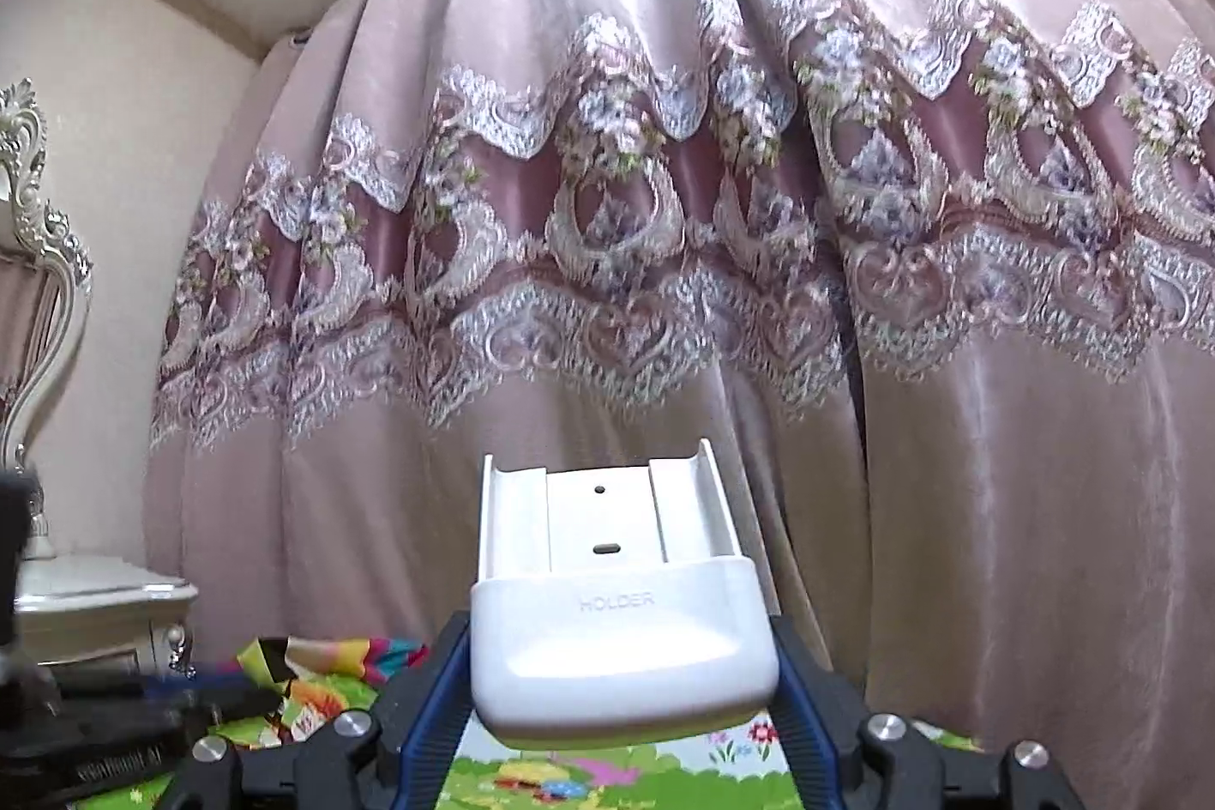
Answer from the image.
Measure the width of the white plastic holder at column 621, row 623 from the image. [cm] About 5.8 cm.
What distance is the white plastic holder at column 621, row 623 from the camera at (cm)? About 9.7 cm.
